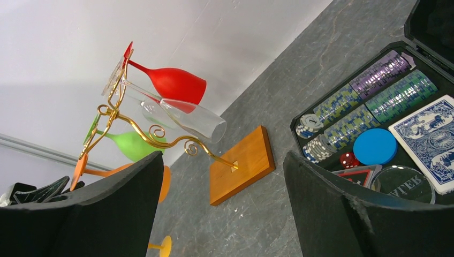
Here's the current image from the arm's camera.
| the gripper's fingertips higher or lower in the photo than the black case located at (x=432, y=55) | lower |
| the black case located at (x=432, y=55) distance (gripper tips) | 12in |
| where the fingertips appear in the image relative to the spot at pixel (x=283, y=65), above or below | below |
